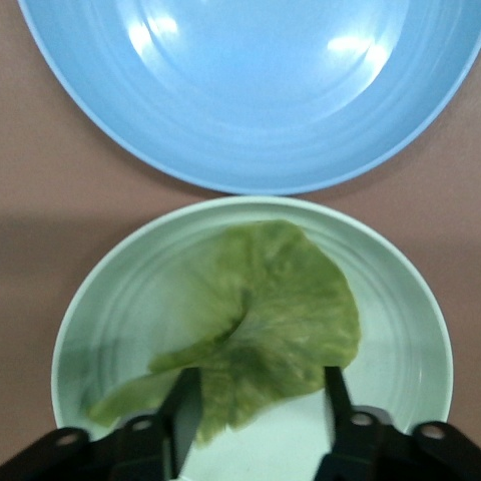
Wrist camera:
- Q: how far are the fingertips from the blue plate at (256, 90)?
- About 5.3 in from the blue plate at (256, 90).
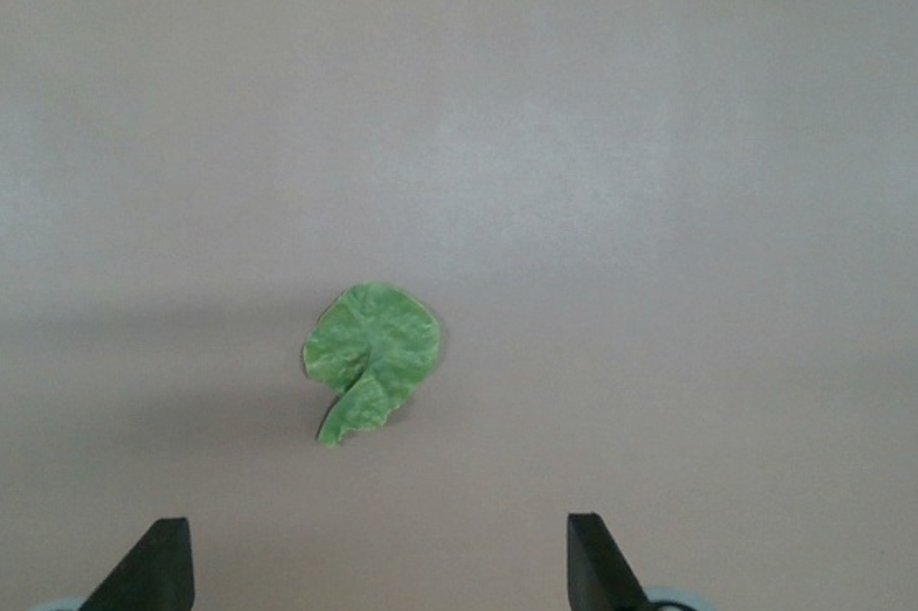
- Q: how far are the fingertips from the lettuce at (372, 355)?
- About 15.0 in from the lettuce at (372, 355).
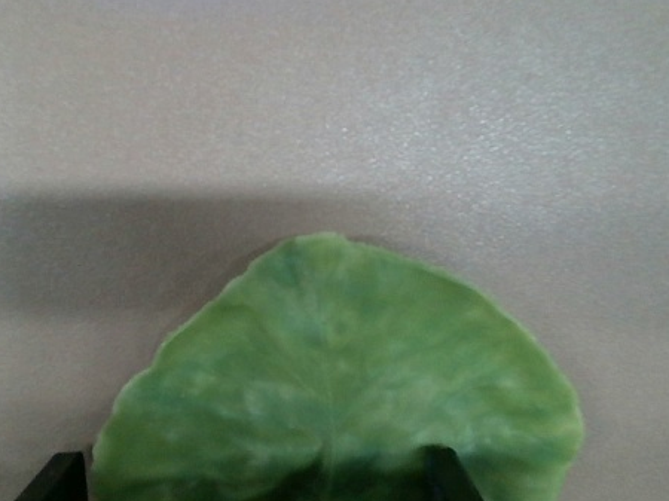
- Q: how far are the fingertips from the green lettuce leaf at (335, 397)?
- About 1.8 in from the green lettuce leaf at (335, 397).
